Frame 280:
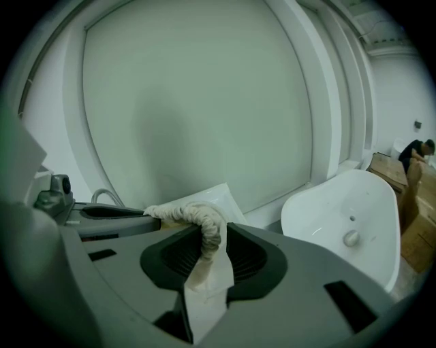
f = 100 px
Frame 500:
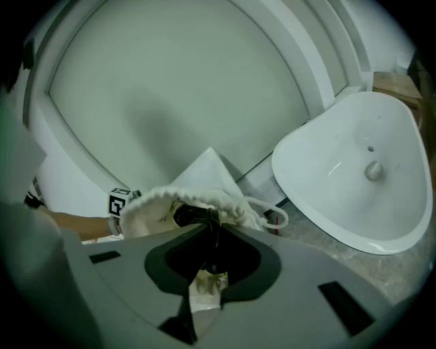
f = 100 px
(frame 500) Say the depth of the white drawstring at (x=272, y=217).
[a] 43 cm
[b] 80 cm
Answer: [b] 80 cm
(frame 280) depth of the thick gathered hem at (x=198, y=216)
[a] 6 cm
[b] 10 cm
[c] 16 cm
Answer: [b] 10 cm
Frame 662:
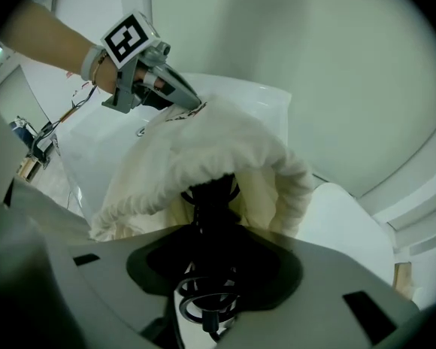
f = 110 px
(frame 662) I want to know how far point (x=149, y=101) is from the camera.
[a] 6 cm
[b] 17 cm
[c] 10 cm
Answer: [b] 17 cm
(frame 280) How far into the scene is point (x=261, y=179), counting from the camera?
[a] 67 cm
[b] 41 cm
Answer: [a] 67 cm
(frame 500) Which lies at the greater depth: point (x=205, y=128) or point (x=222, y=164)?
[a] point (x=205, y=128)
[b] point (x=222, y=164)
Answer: [a] point (x=205, y=128)
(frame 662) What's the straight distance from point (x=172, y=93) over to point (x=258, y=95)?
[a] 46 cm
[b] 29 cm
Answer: [b] 29 cm
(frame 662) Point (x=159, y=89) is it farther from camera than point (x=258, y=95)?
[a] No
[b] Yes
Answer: [a] No
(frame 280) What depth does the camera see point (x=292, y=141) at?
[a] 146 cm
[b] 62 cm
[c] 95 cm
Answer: [b] 62 cm
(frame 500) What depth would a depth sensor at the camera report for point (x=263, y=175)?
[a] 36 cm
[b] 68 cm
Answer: [b] 68 cm
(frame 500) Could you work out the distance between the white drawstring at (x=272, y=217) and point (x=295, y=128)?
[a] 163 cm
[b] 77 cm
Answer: [b] 77 cm
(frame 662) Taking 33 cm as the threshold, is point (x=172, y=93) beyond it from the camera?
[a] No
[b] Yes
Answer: [a] No
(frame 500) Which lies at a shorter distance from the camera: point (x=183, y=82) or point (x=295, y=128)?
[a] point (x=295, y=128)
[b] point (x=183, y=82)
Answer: [b] point (x=183, y=82)
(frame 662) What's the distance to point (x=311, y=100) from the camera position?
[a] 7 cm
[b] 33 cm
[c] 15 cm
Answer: [b] 33 cm
